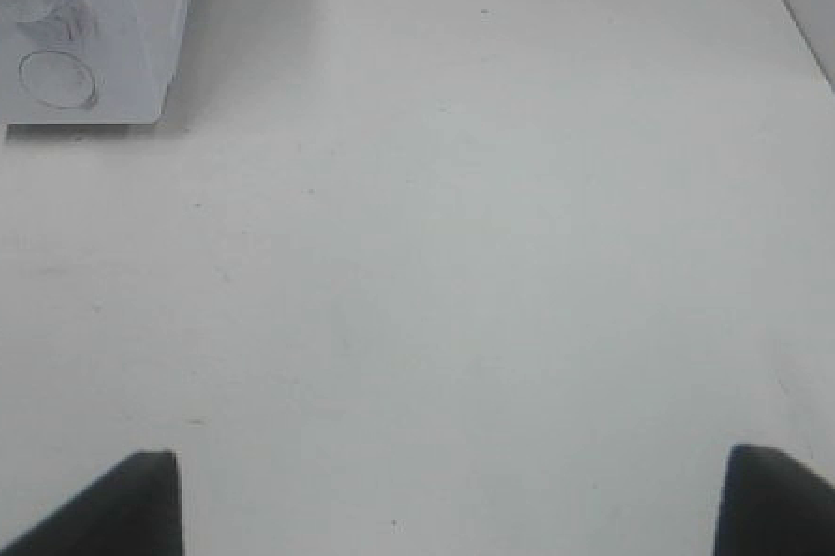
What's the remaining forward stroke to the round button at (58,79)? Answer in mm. approximately 382 millimeters
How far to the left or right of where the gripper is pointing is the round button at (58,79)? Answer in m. left 0.190 meters
